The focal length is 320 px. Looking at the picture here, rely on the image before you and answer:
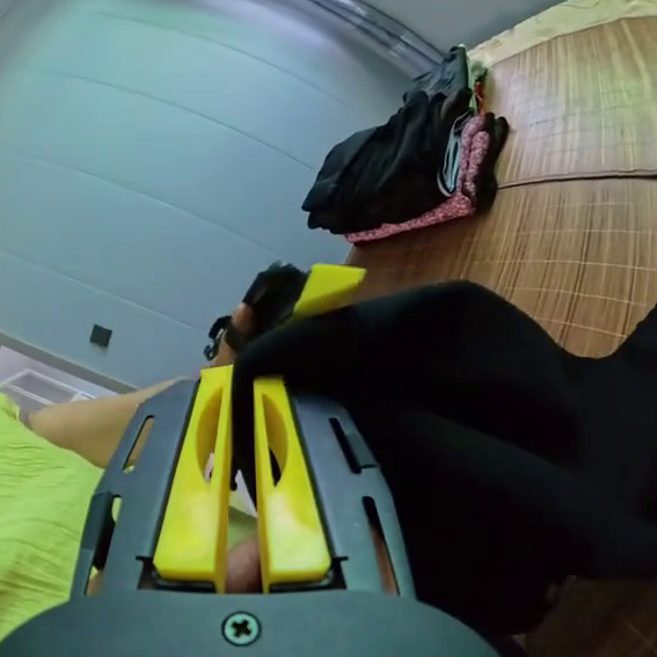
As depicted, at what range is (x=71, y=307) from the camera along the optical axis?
1321mm

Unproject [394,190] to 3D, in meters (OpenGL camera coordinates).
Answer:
(0.179, 0.353, -0.814)

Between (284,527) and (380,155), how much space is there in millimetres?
971

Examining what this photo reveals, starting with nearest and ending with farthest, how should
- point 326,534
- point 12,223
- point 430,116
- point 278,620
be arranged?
point 278,620, point 326,534, point 430,116, point 12,223

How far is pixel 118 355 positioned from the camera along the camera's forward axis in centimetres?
145.8

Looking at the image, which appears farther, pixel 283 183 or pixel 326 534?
pixel 283 183

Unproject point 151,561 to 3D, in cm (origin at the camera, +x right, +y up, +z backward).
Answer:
(-3.4, -4.7, -4.7)

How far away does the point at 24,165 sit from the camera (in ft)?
3.649

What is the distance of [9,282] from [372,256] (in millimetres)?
1758

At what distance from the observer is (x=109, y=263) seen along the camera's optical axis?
1.388 metres

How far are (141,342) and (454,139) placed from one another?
1.596 meters

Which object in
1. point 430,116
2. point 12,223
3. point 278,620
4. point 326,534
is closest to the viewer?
point 278,620

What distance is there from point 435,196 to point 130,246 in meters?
1.411

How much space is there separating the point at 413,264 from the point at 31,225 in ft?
5.827

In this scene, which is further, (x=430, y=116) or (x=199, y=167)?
(x=199, y=167)

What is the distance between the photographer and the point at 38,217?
118.8cm

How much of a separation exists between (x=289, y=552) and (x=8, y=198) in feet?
6.782

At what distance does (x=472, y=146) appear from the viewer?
0.744m

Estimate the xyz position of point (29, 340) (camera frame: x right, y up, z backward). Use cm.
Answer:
(-154.6, 0.8, -121.9)

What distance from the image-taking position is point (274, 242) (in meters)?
1.743

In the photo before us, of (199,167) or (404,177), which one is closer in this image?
(404,177)

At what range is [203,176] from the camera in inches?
60.89

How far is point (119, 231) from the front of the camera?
1395mm
